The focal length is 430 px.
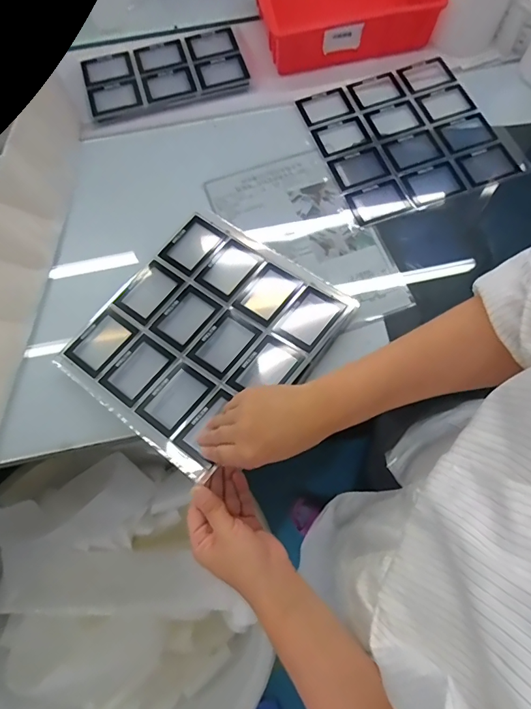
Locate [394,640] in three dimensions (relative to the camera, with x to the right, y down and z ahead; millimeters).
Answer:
(87, 193, 290)

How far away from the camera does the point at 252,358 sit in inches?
21.24

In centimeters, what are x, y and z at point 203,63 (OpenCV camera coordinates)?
(-10.7, -50.6, 75.0)

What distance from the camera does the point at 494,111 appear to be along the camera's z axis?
71.2 centimetres

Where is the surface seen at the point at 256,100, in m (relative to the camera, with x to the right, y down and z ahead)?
(-0.016, -0.433, 0.735)

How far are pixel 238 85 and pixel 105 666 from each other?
1042 millimetres

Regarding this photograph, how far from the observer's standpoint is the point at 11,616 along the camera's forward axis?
73.4cm

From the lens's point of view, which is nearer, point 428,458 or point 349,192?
point 428,458

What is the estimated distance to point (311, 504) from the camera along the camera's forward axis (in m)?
1.19

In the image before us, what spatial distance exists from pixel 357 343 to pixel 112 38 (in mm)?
721

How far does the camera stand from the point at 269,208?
2.235 ft

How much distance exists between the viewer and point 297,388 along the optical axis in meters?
0.42

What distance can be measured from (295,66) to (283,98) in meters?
0.07

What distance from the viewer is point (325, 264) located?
2.060ft

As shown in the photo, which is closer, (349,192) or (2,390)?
(2,390)

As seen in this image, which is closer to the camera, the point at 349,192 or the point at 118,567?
the point at 349,192

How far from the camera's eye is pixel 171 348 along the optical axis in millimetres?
561

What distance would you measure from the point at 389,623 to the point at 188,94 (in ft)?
2.59

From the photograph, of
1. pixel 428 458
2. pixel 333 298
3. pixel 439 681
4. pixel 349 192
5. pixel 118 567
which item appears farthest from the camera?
pixel 118 567

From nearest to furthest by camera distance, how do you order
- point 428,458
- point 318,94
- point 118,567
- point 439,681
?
point 439,681 < point 428,458 < point 318,94 < point 118,567

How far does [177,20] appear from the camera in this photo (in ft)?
2.66

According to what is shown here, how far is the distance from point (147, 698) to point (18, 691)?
21.4cm

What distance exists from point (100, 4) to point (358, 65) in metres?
0.48
